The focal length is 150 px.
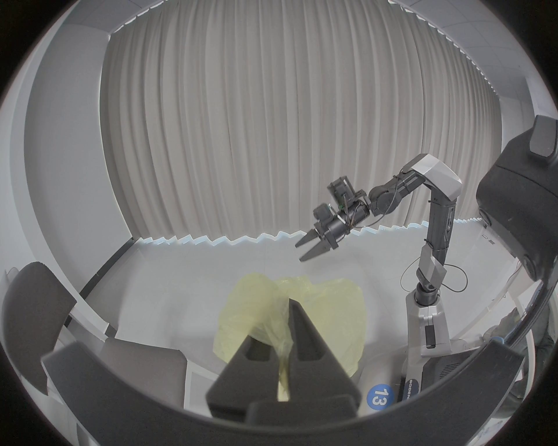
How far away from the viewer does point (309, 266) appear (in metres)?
1.183

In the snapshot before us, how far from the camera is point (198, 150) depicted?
3.680 ft

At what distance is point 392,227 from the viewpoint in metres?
1.600

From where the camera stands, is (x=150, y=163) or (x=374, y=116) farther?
(x=150, y=163)

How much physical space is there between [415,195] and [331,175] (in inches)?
44.20

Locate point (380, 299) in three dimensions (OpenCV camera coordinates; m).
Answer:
(0.688, 0.514, 0.842)

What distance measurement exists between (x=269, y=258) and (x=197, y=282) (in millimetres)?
627

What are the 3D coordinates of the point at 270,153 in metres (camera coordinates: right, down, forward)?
(-0.074, -0.583, 1.167)

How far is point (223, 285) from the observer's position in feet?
3.407

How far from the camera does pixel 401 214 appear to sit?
4.914 ft

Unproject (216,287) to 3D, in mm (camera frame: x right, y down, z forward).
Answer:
(-461, 472, 1019)

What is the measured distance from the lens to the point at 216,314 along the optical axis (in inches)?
32.38

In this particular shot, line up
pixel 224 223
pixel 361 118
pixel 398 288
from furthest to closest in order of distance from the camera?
1. pixel 224 223
2. pixel 361 118
3. pixel 398 288

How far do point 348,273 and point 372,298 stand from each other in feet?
0.875

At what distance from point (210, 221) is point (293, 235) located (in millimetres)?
863

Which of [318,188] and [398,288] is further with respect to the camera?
[318,188]

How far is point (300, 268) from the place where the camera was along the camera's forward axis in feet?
3.837

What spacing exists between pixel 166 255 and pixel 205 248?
1.469 feet

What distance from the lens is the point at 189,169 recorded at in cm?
120.2

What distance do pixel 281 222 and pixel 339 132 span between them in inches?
38.58

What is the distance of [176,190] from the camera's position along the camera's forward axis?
1.264 metres

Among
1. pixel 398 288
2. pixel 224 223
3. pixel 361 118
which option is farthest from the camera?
pixel 224 223

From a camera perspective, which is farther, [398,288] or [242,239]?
[242,239]
